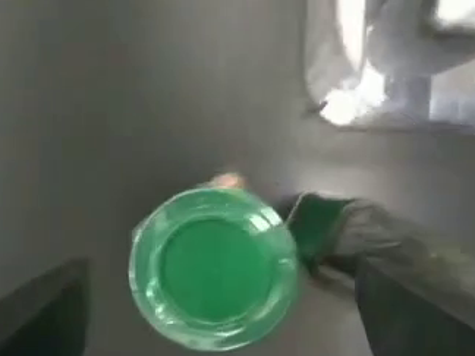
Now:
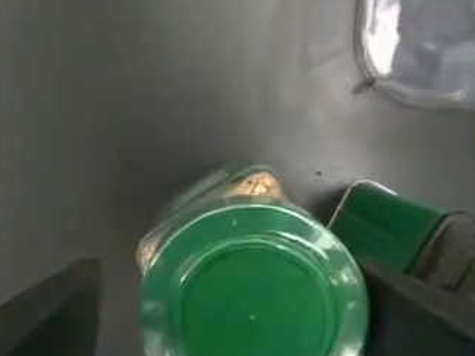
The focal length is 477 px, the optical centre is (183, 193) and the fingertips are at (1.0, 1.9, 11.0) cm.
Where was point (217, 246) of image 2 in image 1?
[186, 218]
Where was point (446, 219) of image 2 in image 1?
[347, 204]
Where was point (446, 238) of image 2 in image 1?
[346, 219]
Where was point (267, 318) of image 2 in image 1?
[222, 271]
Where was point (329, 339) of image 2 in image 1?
[266, 286]
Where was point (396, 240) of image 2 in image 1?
[324, 228]
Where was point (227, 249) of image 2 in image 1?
[193, 220]
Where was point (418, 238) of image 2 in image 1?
[330, 221]
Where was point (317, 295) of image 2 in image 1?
[256, 253]
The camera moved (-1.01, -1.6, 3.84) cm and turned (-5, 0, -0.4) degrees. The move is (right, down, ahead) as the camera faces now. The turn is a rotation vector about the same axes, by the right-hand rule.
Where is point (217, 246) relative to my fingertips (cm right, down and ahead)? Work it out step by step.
In image 1: (186, 218)
Lens distortion: small
Without the rotation = (186, 218) rotated by (5, 0, 0.4) degrees = (186, 176)
Shift in y = 176 - 246 = -70 px
Pixels from centre = 176 - 193 = -17 px
Depth = (focal length * move down - pixels from centre * move ahead) / shift = (477 * (-1.6) - (-17) * 3.84) / (-70) = (-763.2 - (-65.28)) / (-70) = -697.92 / (-70) = 10.0 cm
Right of the camera = (x - centre x) * depth / focal length = (217 - 183) * 10.0 / 477 = 0.7 cm
Down from the camera = (y - centre y) * depth / focal length = (246 - 193) * 10.0 / 477 = 1.1 cm
From the fingertips = (right, down, depth) - fingertips = (0.7, 1.1, 10.0) - (1.0, 1.9, 11.0) = (-0.3, -0.8, -1.0) cm
Would the fingertips close on that exact spot? maybe
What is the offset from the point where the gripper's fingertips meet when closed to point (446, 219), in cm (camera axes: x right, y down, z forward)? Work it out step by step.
In image 1: (347, 204)
Lens distortion: small
Without the rotation = (347, 204) rotated by (5, 0, 0.4) degrees = (347, 163)
Shift in x = 347 - 446 = -99 px
Pixels from centre = 347 - 183 = 164 px
Depth = (focal length * move right - pixels from centre * move ahead) / shift = (477 * (-1.01) - 164 * 3.84) / (-99) = (-481.77 - 629.76) / (-99) = -1111.53 / (-99) = 11.2 cm
Right of the camera = (x - centre x) * depth / focal length = (446 - 183) * 11.2 / 477 = 6.2 cm
Down from the camera = (y - centre y) * depth / focal length = (219 - 193) * 11.2 / 477 = 0.6 cm
From the fingertips = (right, down, depth) - fingertips = (6.2, 0.6, 11.2) - (1.0, 1.9, 11.0) = (5.2, -1.3, 0.2) cm
Would the fingertips close on that exact spot? no
